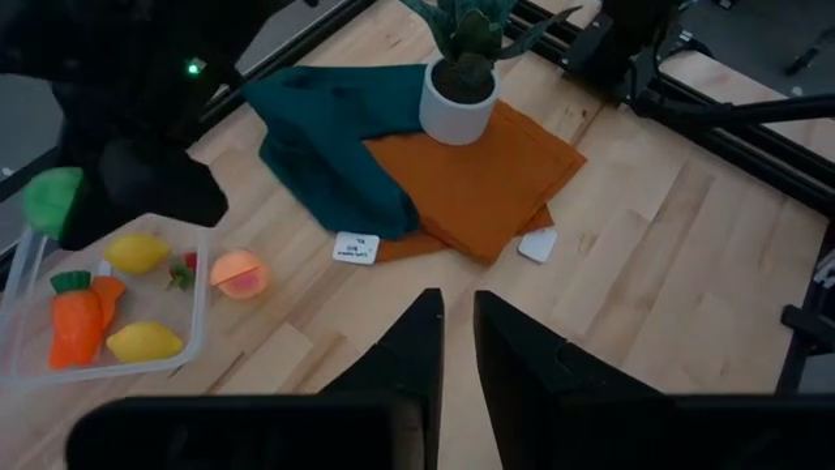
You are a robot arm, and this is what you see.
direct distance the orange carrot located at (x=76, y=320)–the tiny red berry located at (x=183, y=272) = 101 millimetres.
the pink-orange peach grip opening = 57 millimetres.
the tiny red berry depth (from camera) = 462 millimetres.
